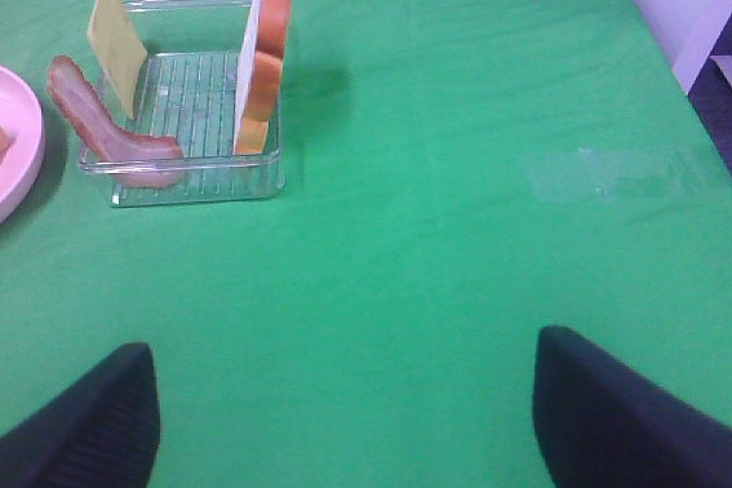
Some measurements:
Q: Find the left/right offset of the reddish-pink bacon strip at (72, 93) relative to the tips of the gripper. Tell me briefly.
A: Approximately 16 cm left.
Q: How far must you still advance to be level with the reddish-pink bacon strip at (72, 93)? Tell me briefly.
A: 32 cm forward.
